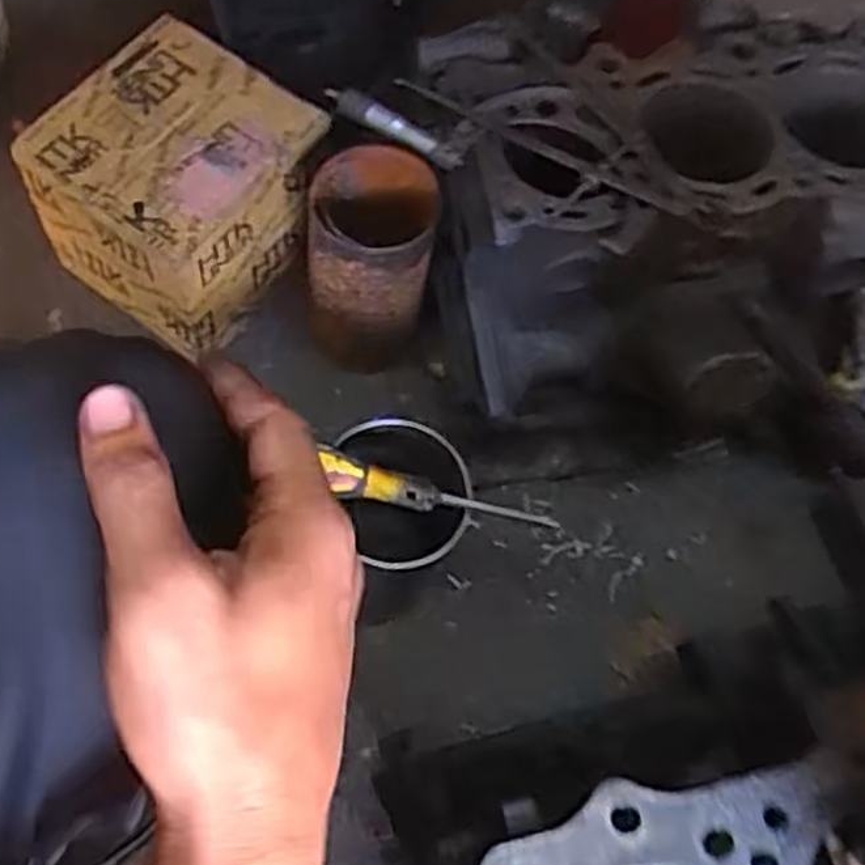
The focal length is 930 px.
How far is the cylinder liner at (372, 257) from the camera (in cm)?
76.9
